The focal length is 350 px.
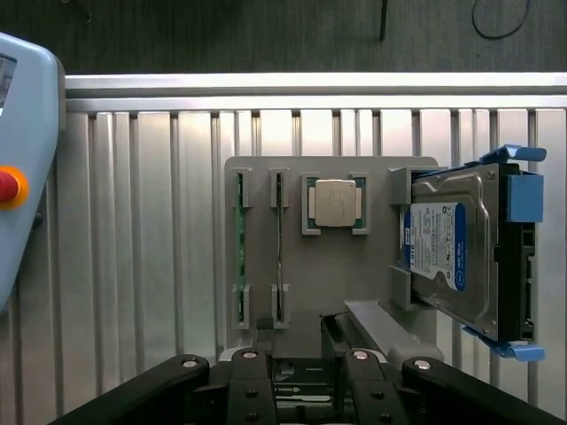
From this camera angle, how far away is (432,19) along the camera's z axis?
1.208 meters

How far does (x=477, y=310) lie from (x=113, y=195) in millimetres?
320

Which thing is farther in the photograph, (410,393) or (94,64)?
(94,64)

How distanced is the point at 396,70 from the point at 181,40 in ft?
2.431

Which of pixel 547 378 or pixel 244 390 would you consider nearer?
pixel 244 390

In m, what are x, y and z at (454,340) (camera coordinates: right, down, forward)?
(0.174, 0.126, 0.352)

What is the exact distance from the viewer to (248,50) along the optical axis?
46.22 inches

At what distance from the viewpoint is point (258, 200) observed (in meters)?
0.336

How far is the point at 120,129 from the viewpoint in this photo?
0.338 metres

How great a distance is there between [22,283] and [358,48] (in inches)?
46.82

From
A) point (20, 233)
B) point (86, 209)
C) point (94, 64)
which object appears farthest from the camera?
point (94, 64)

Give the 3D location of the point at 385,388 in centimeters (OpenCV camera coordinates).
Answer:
(2.6, 4.3, 8.7)

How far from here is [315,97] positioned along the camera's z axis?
34.5 centimetres

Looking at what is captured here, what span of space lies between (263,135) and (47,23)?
124.6 centimetres

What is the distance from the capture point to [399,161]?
0.341 meters

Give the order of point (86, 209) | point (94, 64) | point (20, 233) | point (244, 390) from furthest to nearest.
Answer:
point (94, 64), point (86, 209), point (20, 233), point (244, 390)

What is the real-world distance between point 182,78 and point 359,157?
0.619ft

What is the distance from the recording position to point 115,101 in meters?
0.338

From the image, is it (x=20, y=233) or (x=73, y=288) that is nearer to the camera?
(x=20, y=233)

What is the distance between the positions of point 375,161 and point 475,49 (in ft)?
3.880

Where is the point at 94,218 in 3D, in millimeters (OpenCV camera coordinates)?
(-184, 2, 339)

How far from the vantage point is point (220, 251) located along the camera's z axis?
1.125 ft

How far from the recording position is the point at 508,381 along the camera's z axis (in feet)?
1.162
